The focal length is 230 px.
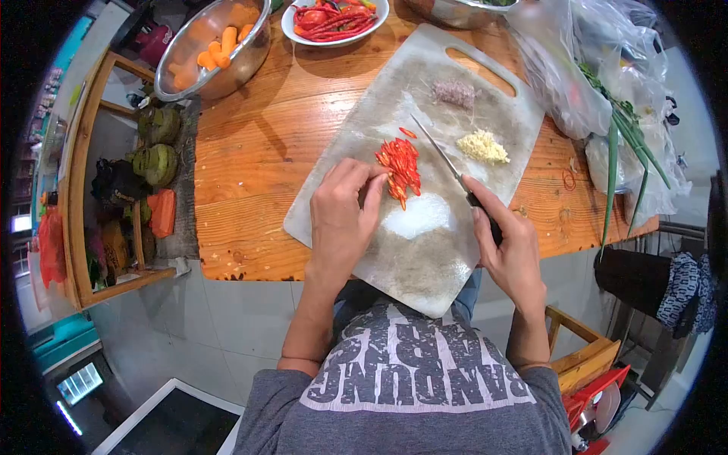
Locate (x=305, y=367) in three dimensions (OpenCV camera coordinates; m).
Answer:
(-0.082, 0.180, 0.255)

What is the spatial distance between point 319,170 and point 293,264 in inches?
5.05

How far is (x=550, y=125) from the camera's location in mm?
268

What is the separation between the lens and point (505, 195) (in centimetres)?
27.5

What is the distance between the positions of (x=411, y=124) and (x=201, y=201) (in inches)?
12.91

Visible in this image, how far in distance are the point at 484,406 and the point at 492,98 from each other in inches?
15.02

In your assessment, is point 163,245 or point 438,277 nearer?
point 438,277

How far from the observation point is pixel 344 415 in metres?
0.15

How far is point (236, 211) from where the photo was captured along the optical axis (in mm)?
296

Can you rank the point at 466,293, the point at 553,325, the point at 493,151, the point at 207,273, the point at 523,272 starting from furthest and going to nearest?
1. the point at 553,325
2. the point at 466,293
3. the point at 207,273
4. the point at 493,151
5. the point at 523,272

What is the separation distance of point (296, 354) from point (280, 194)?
0.22 meters

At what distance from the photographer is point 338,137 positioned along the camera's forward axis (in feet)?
0.91

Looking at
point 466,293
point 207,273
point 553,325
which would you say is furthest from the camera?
point 553,325

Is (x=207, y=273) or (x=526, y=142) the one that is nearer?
(x=526, y=142)

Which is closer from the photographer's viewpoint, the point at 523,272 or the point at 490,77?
the point at 523,272

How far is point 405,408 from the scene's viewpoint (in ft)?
0.52

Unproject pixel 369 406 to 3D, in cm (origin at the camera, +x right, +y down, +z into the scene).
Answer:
(0.1, 15.4, 15.9)

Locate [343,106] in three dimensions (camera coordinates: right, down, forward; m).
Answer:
(-0.035, -0.164, 0.282)

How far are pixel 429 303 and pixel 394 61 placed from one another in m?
0.34

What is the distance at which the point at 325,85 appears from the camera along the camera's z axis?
0.28 m

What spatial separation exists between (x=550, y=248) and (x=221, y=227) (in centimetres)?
50.8

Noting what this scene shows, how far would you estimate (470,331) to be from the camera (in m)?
0.25

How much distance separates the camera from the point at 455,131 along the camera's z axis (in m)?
0.27
